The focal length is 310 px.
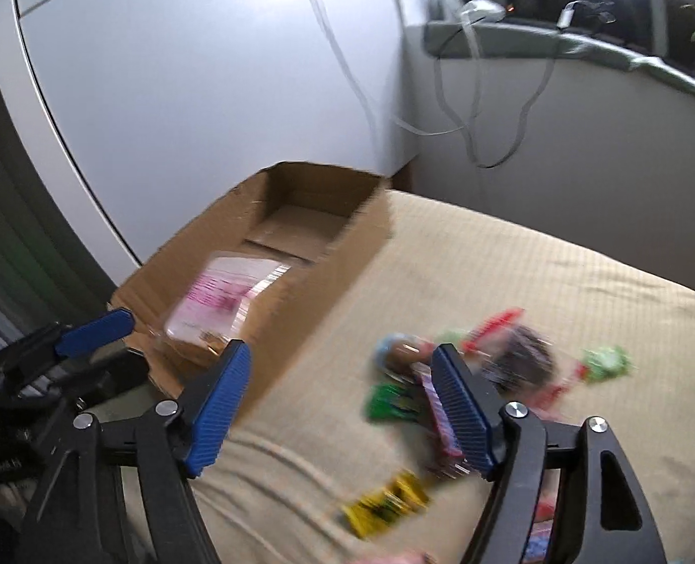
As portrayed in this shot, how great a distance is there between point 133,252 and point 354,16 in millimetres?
511

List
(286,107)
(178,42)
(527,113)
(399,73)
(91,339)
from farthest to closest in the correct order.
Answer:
1. (399,73)
2. (527,113)
3. (286,107)
4. (178,42)
5. (91,339)

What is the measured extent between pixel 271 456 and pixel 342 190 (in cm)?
26.9

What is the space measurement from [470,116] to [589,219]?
32.9cm

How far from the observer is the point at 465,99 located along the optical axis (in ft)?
1.673

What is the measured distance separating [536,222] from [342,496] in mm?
661

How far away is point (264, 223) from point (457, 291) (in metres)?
0.243

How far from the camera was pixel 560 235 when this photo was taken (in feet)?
1.848

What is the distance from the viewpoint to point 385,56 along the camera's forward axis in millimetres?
486

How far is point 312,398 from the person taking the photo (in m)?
0.215

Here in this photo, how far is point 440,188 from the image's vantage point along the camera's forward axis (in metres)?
0.720

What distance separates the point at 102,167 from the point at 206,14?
21.9 centimetres

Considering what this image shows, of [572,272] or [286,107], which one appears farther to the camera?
[286,107]

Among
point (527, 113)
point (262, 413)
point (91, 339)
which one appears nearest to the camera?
point (91, 339)

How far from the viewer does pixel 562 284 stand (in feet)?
0.759

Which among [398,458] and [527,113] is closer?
[398,458]

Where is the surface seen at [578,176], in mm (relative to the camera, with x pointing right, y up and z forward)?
(452, 197, 453)

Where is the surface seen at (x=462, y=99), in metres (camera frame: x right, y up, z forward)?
(0.235, 0.362, 0.515)

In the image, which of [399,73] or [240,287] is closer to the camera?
[240,287]

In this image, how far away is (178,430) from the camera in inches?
2.69

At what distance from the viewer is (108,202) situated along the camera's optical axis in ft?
0.854

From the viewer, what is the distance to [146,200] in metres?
0.299

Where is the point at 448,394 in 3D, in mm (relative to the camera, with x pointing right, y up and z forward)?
(35, -39, 98)
